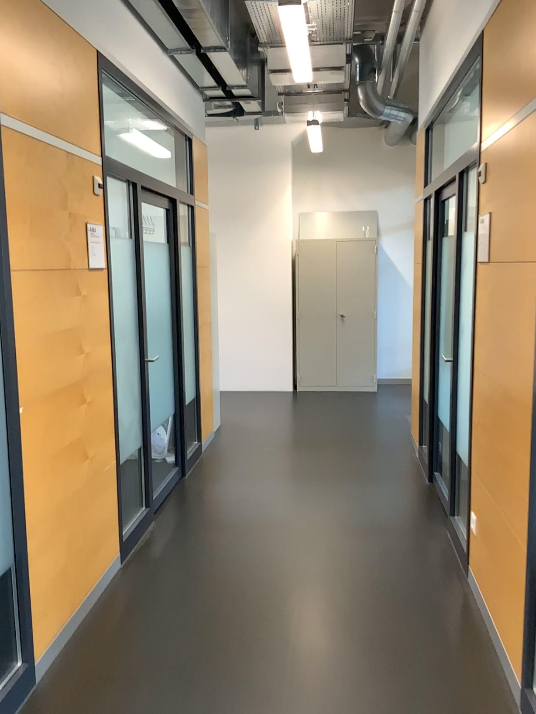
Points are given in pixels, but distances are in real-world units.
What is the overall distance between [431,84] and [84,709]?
419 cm

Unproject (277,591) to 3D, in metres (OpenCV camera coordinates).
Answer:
(0.04, 1.13, 3.36)

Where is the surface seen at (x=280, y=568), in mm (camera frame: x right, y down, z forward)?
(64, 1099, 3612)

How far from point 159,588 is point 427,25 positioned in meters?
3.90

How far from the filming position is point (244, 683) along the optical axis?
2634 millimetres

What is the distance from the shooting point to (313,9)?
175 inches

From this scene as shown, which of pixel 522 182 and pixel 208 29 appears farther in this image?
pixel 208 29

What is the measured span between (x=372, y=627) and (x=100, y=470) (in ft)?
4.74

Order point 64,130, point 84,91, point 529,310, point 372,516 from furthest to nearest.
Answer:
point 372,516, point 84,91, point 64,130, point 529,310

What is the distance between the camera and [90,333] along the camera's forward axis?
3258 millimetres

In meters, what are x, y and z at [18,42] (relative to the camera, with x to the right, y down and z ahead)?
(-0.91, -1.14, 2.52)

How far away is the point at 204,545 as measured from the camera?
392 cm

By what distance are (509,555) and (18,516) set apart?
1.90 meters

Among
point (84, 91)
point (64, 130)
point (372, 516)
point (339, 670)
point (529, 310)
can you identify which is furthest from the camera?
point (372, 516)

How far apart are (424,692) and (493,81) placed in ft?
7.91

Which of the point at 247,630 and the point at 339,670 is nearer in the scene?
the point at 339,670

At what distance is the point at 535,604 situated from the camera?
7.91 feet

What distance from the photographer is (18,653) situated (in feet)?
8.43

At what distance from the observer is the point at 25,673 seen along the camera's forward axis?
8.46ft

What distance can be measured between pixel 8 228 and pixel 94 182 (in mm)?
940

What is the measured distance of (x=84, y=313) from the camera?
3174 millimetres

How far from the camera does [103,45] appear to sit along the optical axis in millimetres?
3583

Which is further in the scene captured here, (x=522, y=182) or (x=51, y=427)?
(x=51, y=427)
